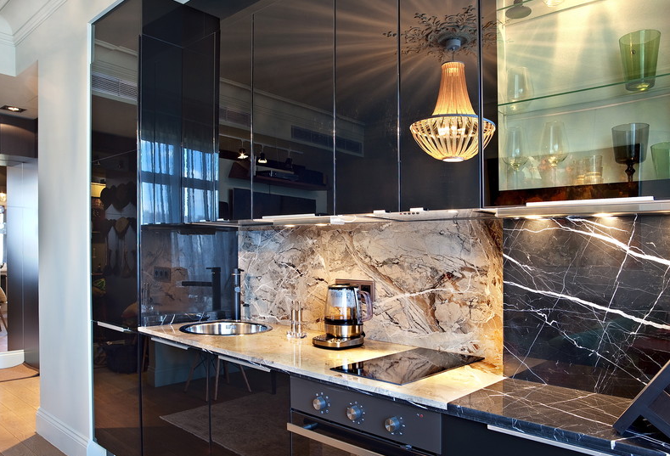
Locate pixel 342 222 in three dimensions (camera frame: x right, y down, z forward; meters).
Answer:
(0.04, -0.02, 2.54)

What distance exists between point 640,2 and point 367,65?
3.07ft

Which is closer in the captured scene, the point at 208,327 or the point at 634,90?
the point at 634,90

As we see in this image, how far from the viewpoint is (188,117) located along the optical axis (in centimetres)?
291

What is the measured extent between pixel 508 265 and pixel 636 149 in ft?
1.98

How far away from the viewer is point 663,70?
1.38m

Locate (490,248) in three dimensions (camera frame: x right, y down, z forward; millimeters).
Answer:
(627, 83, 2074)

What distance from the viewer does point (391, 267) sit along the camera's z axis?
245 cm

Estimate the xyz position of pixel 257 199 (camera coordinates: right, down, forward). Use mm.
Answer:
(-370, -138, 2495)

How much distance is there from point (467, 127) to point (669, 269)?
2.43ft

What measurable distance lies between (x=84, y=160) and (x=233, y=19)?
135 cm

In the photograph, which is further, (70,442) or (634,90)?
(70,442)

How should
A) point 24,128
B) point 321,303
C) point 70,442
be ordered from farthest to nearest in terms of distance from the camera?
point 24,128 > point 70,442 > point 321,303

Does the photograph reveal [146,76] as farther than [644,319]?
Yes

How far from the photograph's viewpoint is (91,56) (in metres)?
3.24

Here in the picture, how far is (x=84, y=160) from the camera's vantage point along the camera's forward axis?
3255 mm

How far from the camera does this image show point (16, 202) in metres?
5.90

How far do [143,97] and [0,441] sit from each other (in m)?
2.71

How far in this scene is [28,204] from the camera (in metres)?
5.92

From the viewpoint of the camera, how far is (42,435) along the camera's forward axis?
3756mm

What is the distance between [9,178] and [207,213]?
14.0ft

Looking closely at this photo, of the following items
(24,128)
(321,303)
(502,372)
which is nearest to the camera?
(502,372)

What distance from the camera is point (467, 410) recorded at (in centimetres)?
143
